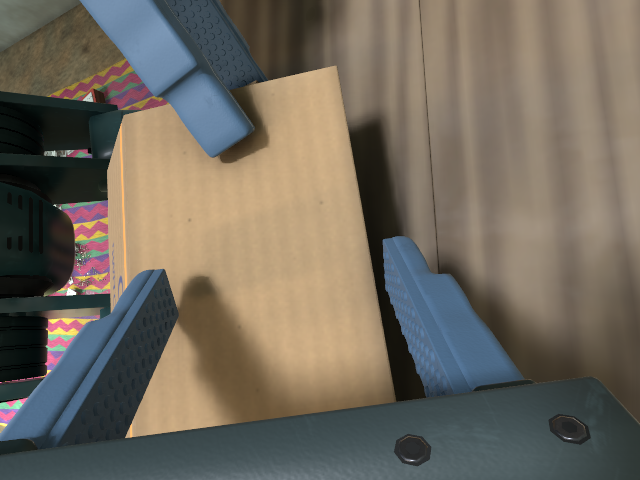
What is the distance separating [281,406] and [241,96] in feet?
0.413

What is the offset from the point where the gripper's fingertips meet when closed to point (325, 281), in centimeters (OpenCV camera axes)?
(1.7, 0.2, 0.6)

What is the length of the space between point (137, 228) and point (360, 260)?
0.093 meters

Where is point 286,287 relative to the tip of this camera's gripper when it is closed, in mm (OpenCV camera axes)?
(2, 4, 8)

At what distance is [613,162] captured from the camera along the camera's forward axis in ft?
0.560

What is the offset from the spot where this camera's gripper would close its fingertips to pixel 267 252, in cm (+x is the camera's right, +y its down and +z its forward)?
(-0.5, -0.9, 1.2)

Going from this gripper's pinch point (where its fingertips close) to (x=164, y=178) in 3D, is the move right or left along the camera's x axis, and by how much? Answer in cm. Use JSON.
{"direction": "left", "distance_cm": 5.1}

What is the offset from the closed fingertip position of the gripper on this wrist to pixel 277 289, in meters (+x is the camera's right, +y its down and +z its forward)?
(-0.001, 0.005, 0.009)

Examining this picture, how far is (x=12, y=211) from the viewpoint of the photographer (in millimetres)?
451

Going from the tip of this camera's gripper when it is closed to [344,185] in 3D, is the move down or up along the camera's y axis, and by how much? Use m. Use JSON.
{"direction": "up", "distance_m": 0.035}

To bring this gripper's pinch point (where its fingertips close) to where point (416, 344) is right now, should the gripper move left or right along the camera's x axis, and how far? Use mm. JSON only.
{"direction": "right", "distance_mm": 39}

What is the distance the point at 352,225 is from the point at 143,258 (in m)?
0.086

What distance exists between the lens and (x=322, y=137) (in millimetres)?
170

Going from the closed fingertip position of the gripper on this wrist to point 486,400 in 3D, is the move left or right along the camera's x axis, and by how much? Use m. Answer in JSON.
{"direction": "right", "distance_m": 0.039}

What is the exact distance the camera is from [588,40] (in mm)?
181

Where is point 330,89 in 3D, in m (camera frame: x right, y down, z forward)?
(0.004, -0.062, 0.174)

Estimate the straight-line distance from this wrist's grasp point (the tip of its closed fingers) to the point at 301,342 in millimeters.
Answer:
25

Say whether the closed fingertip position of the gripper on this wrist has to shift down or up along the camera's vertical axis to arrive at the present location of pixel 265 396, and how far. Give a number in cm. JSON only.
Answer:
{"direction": "down", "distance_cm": 4.3}

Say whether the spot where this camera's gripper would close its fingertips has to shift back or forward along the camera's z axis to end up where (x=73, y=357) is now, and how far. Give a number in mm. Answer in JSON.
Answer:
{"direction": "back", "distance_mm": 46}

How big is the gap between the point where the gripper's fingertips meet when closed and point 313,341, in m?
0.027
